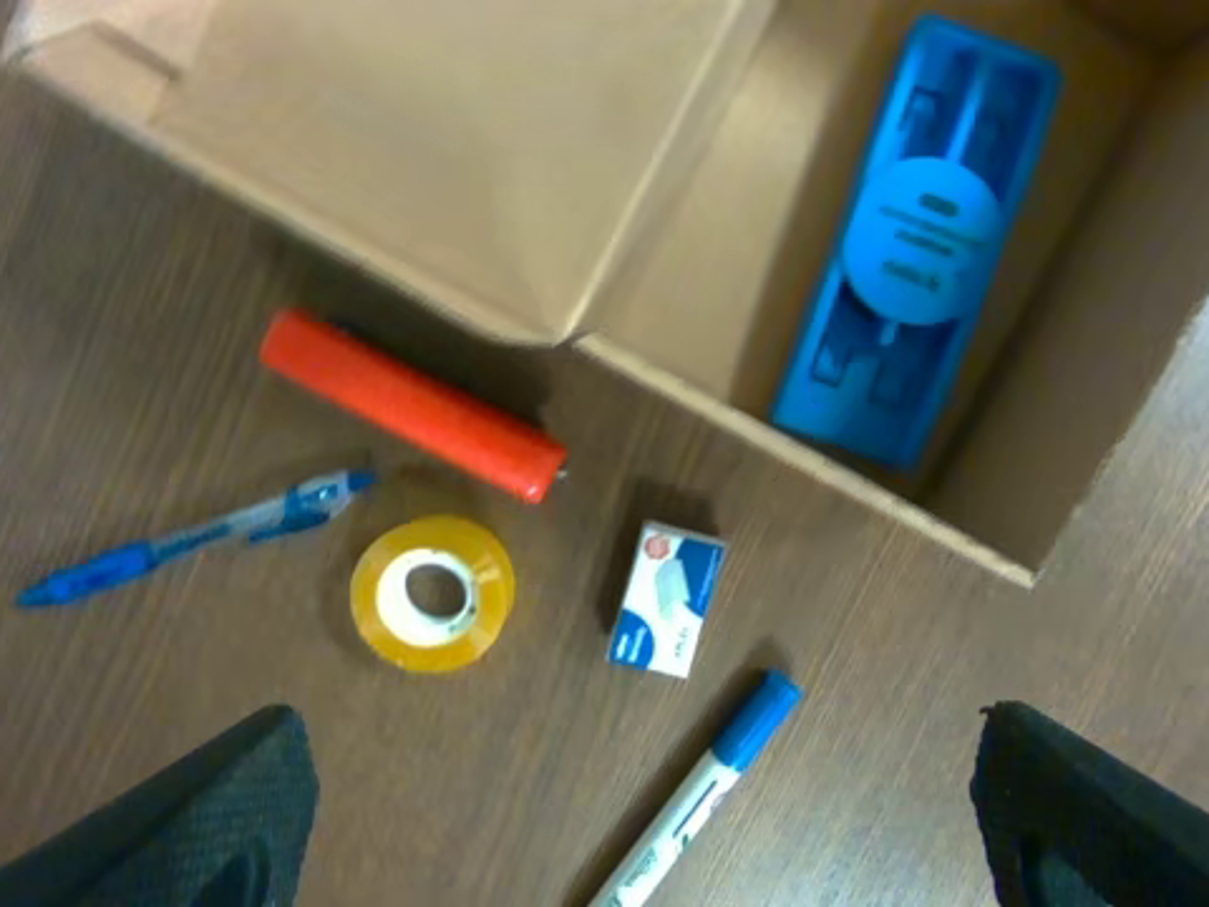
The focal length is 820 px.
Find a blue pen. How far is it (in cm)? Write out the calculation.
Pixel: (200, 535)
Edge pixels: (19, 604), (374, 482)
Size in pixels = sqrt((374 - 19)**2 + (604 - 482)**2) = 375 px
Actual size ~ 14.1 cm
Distance = focal length * actual size / size in pixels = 820 * 14.1 / 375 = 30.8 cm
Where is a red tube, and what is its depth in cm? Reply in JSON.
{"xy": [414, 401], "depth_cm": 26.4}
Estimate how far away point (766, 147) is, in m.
0.289
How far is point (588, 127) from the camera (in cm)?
19.0
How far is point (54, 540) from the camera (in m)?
0.306
